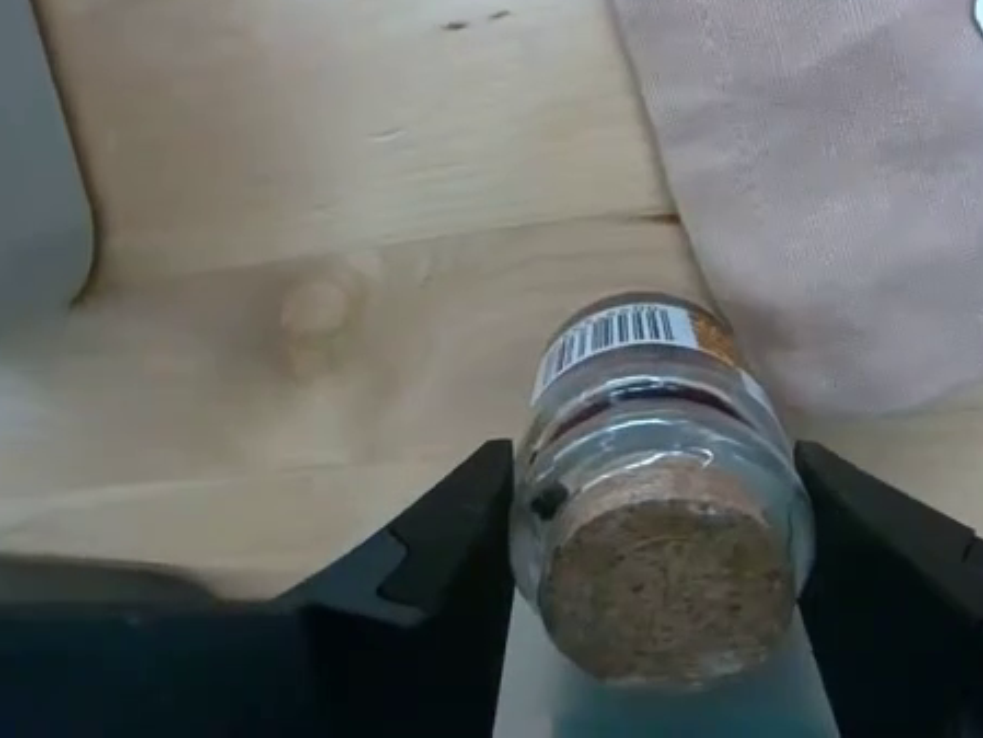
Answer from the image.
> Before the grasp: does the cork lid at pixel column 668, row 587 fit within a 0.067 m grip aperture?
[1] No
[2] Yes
2
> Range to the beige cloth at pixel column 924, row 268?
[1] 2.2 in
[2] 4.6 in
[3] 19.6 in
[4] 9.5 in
2
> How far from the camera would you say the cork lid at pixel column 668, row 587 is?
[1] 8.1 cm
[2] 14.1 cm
1
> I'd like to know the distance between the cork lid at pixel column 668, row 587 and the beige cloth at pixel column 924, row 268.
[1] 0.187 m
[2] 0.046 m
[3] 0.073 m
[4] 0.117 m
3
